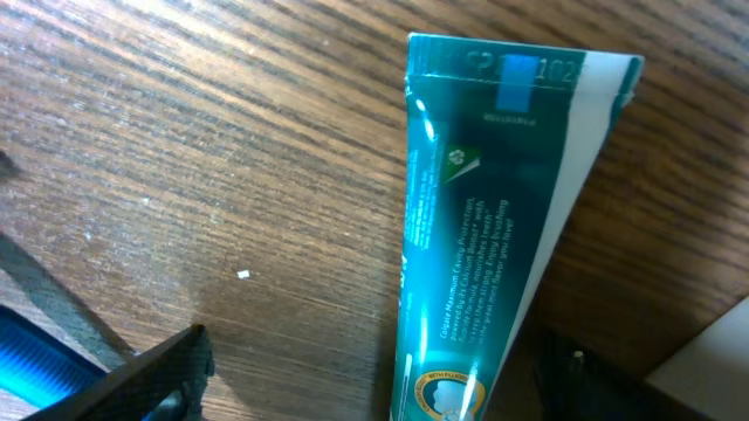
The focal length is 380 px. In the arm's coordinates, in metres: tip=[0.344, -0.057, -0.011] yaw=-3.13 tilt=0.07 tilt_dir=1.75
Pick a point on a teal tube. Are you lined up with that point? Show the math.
Teal tube: at (513, 104)
Spot straight below the gripper: (370, 339)
Gap right in the image ≈ 0.021 m
Gap up in the image ≈ 0.063 m
Image right, in the arm's axes = (cos(yaw), sin(yaw)) = (cos(-3.13), sin(-3.13)) = (-1.000, -0.012)
Image up, in the arm's axes = (-sin(yaw), cos(yaw)) = (0.012, -1.000)
Move = gap right · image right + gap up · image up = 0.021 · (-1.000, -0.012) + 0.063 · (0.012, -1.000) = (-0.020, -0.063) m
Target = tip + move = (0.344, -0.057) + (-0.020, -0.063) = (0.324, -0.120) m
Distance to move = √((-0.020)² + (-0.063)²) = 0.066 m
Lined up (within 0.02 m)? 0.066 ≥ 0.02, so no
